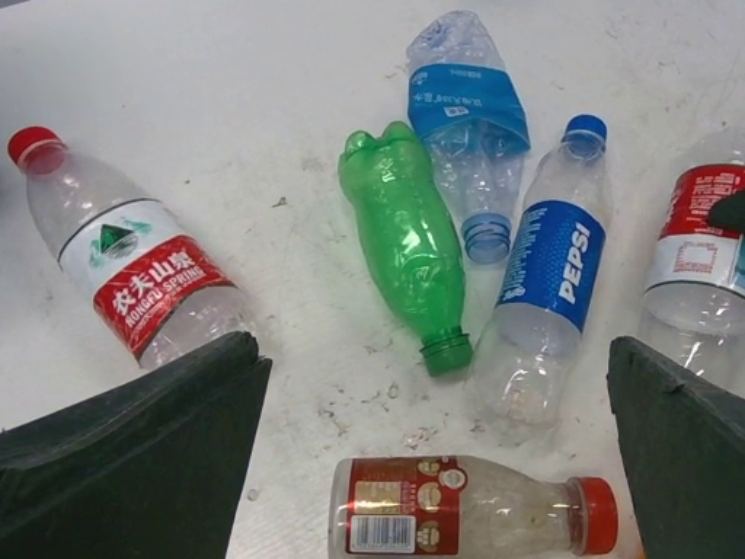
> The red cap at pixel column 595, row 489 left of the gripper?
No.
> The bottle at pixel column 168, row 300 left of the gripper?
Yes.
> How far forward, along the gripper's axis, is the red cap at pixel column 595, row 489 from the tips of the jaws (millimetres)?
42mm.
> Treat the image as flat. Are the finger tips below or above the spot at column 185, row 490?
Above.
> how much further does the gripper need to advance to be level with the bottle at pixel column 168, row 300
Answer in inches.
5.1in.
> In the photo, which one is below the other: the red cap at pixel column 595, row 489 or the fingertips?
The red cap at pixel column 595, row 489.
